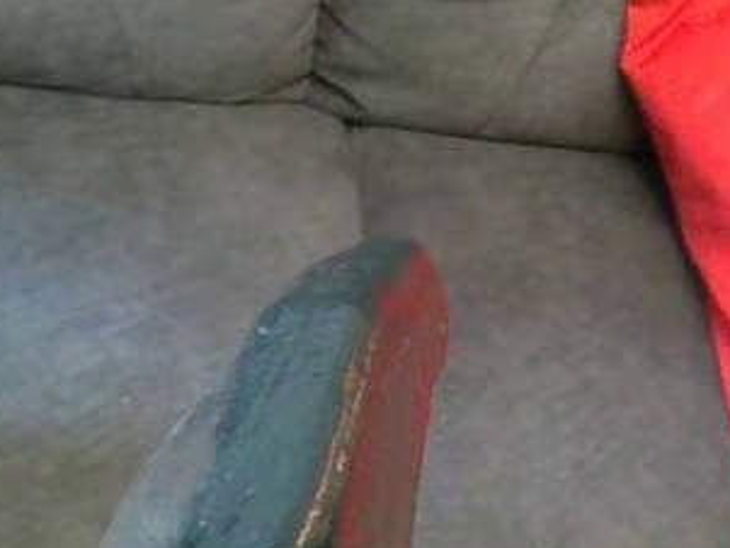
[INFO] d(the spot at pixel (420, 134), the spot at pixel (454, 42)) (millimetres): 65
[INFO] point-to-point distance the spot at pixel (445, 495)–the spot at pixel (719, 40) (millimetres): 318
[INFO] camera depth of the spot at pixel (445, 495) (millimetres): 461
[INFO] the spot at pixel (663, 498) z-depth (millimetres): 470
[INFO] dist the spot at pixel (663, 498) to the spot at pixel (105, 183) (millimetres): 328
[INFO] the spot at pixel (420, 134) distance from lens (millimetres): 632
